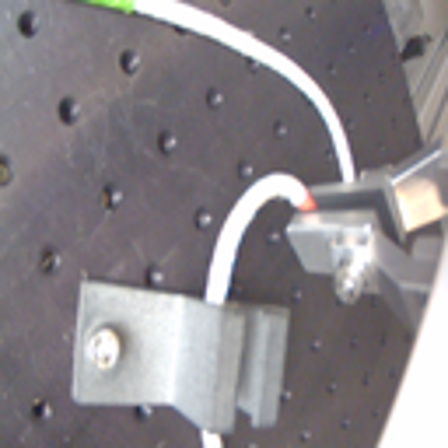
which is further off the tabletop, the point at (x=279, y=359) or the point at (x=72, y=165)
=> The point at (x=279, y=359)
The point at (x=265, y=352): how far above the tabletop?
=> 1.0in
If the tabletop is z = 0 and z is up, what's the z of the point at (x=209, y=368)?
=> 0.9in
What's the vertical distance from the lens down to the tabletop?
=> 4.3in
